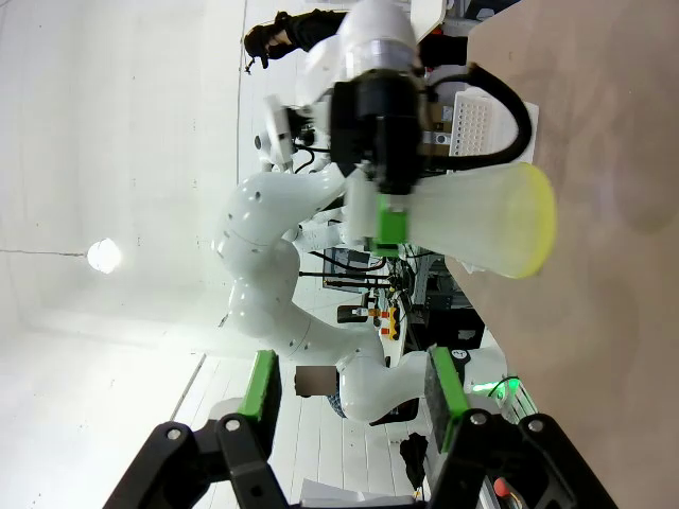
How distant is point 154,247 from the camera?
4.38 metres

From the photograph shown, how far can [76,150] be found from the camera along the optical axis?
3.75 meters

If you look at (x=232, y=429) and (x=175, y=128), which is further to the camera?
(x=175, y=128)

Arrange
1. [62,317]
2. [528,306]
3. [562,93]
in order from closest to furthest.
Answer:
[562,93]
[528,306]
[62,317]

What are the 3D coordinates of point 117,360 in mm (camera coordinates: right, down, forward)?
(-2275, 993, 3307)

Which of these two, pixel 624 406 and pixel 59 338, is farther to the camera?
pixel 59 338

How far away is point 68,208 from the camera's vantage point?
3882mm

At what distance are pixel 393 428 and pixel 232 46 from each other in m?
4.13

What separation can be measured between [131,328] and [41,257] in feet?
5.06

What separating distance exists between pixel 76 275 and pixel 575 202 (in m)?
5.35

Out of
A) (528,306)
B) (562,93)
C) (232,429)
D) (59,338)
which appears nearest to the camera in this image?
(232,429)

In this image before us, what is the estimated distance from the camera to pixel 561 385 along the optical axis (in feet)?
1.37

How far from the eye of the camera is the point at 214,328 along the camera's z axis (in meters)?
4.13

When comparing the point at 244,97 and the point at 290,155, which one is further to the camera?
the point at 244,97

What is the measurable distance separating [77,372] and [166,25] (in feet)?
12.50

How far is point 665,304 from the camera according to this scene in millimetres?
255

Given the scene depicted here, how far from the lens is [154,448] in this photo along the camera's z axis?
0.08 meters

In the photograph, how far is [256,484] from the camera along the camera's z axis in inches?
2.98

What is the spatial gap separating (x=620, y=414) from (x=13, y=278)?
5.07 m

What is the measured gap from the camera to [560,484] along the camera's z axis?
0.08 m

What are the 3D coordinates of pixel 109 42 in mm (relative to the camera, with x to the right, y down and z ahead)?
(-2698, -2538, 3316)

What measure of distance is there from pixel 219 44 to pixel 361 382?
160.94 inches

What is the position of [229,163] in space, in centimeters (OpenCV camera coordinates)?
(-129.7, -112.6, 416.7)
